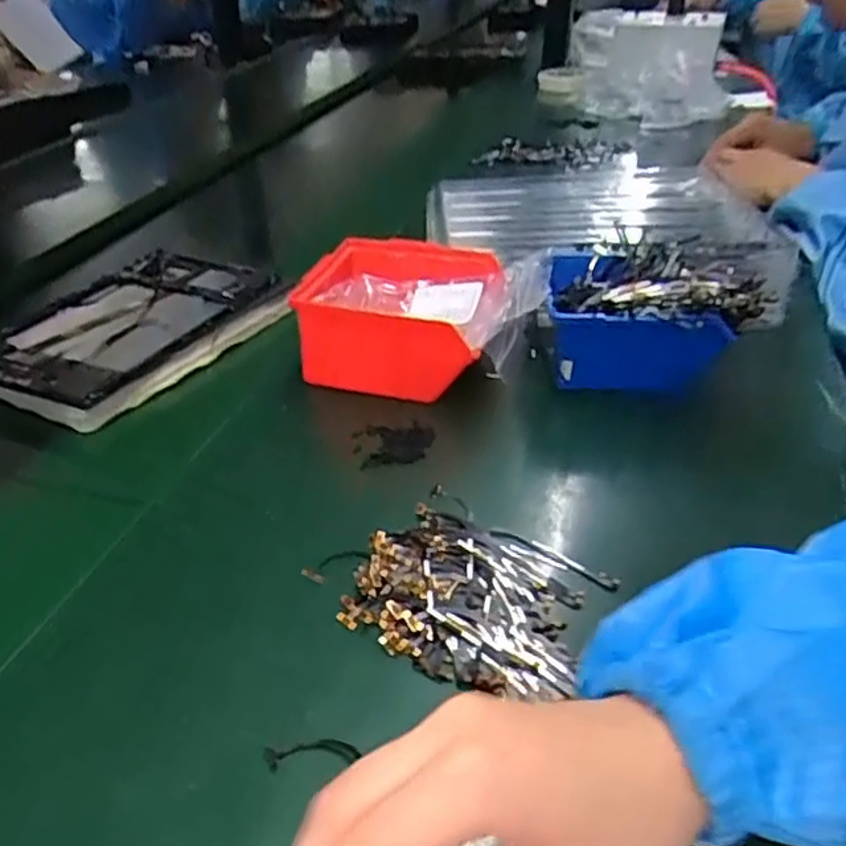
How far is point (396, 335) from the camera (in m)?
0.53
